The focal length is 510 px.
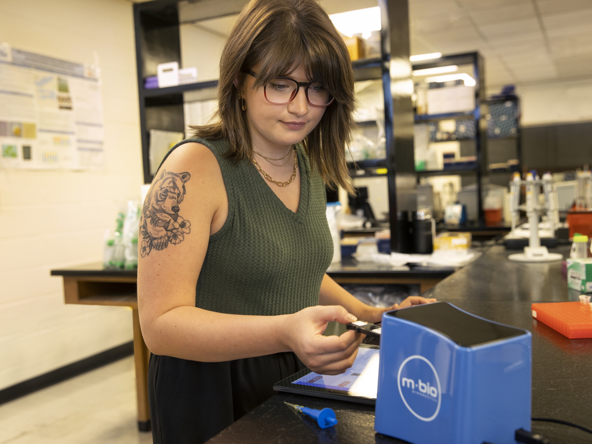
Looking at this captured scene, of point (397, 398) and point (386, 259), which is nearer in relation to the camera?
point (397, 398)

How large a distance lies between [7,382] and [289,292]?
303cm

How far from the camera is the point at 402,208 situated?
2.97 metres

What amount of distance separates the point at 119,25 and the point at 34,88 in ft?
3.72

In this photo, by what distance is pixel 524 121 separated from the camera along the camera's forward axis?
9.87 meters

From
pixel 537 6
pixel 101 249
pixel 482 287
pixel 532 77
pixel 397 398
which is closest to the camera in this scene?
pixel 397 398

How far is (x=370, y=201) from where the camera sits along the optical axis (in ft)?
21.2

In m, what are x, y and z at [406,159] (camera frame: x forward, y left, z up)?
(3.05, -0.66, 0.38)

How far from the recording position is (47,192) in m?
3.62

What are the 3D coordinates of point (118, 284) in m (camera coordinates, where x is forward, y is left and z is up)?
(2.97, 1.05, -0.37)

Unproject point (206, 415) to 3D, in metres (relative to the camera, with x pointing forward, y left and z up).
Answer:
(1.03, 0.18, -0.39)

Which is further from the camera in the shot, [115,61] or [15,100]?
[115,61]

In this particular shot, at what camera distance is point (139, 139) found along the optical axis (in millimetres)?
4520

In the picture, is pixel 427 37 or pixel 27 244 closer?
pixel 27 244

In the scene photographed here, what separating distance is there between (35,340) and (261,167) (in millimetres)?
3088

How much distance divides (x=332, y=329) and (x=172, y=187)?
166cm

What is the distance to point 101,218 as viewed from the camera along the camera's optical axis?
4.10 metres

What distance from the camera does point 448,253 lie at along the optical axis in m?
2.58

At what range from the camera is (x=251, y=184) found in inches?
42.4

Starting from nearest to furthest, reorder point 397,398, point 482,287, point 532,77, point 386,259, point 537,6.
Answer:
point 397,398, point 482,287, point 386,259, point 537,6, point 532,77

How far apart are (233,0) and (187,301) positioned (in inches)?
106

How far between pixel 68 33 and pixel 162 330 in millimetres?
3689

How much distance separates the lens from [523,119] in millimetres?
9857
